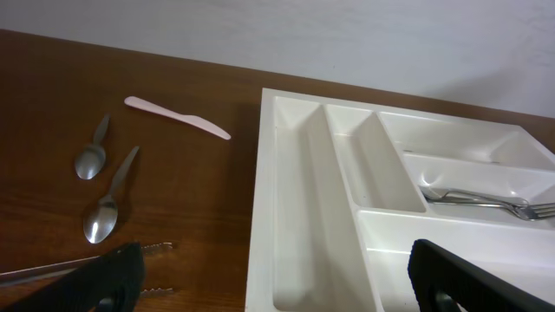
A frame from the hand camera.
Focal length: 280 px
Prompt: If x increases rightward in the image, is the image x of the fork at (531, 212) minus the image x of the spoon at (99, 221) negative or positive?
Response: positive

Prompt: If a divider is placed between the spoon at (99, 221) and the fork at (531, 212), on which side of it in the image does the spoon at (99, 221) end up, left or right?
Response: left

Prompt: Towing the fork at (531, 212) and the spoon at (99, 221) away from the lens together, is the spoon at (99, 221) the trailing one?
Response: yes

